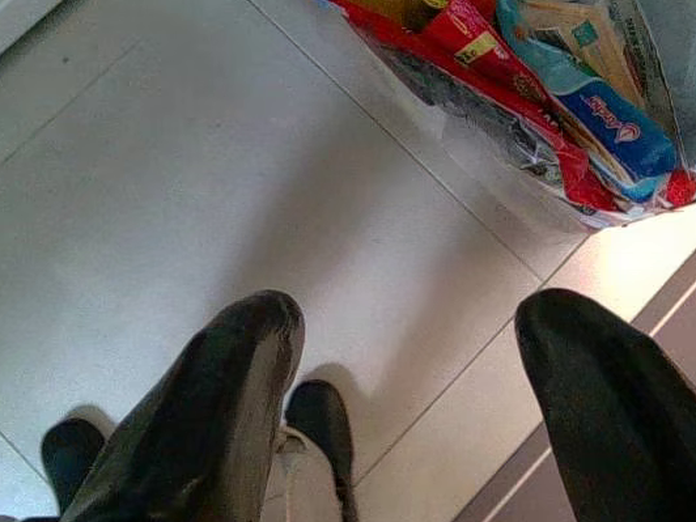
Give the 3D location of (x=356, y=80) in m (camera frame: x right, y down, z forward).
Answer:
(0.011, -0.233, 0.682)

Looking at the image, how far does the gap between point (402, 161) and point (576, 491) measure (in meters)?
0.617

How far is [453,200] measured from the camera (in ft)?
2.205

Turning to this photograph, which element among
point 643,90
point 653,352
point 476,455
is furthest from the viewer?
point 476,455

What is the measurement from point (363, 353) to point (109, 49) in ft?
1.641

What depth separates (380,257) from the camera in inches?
26.33

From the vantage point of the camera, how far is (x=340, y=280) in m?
0.665

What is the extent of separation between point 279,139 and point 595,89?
39.5 centimetres

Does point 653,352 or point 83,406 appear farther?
point 83,406

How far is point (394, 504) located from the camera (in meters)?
0.644

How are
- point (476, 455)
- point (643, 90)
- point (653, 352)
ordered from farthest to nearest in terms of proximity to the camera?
point (476, 455) → point (643, 90) → point (653, 352)

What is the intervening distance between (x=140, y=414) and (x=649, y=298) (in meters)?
0.731

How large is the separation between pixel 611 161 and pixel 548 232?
27.5 cm

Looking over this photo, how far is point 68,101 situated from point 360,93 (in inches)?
14.41

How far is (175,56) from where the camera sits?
0.681 m

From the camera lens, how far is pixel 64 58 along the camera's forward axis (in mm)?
678

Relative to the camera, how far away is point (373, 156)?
676 millimetres

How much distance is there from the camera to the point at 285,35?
2.246 feet

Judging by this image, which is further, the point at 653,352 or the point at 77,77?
the point at 77,77

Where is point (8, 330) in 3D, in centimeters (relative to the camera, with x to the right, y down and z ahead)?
(-41.2, 8.4, 66.0)

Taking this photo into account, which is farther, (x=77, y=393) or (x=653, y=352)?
(x=77, y=393)

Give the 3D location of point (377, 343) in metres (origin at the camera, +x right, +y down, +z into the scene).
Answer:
(0.037, 0.102, 0.658)

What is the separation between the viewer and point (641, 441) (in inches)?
2.47
